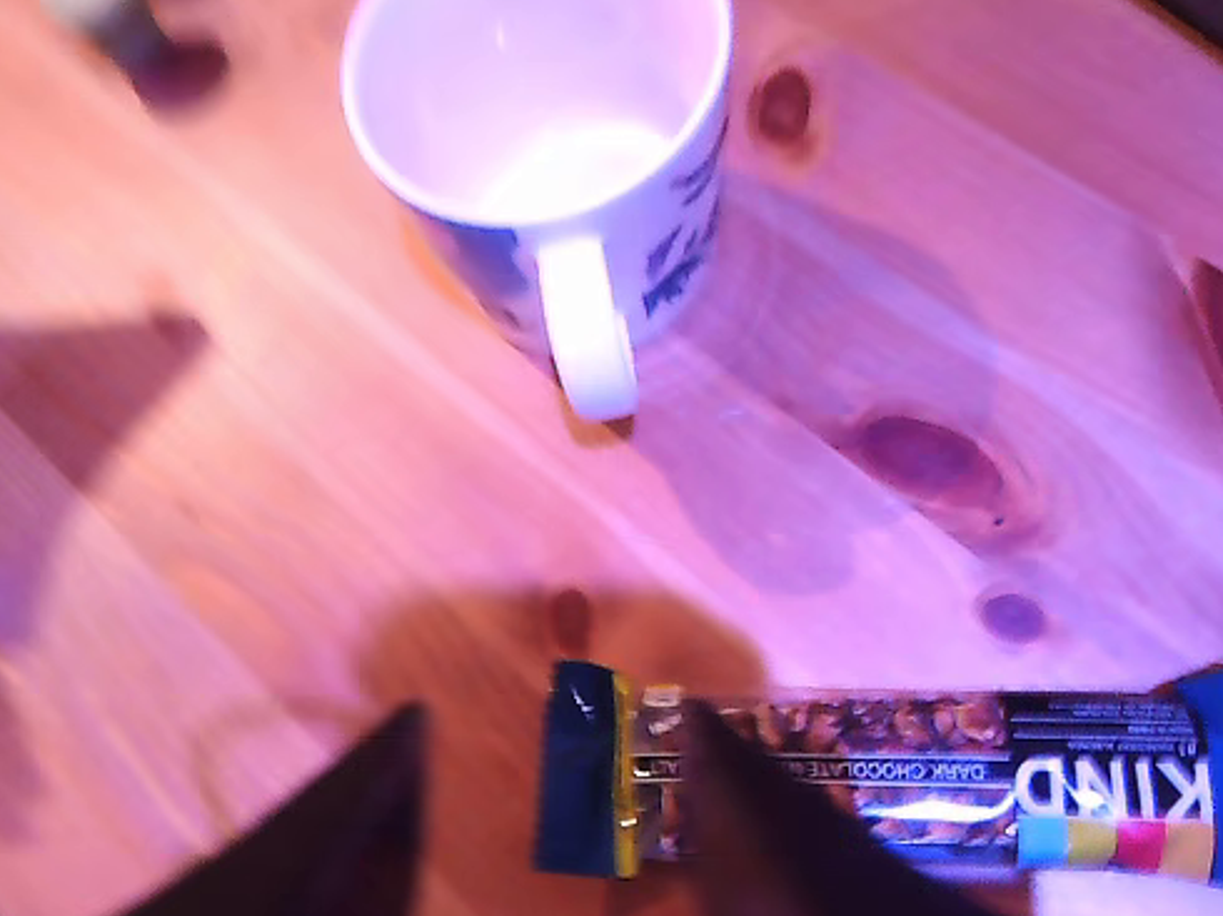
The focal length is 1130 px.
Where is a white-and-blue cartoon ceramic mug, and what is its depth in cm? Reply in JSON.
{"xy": [545, 108], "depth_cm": 30.8}
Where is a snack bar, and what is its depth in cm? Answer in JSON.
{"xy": [919, 774], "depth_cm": 24.7}
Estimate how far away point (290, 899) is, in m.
0.09
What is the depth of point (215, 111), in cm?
35.7
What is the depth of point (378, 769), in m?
0.11
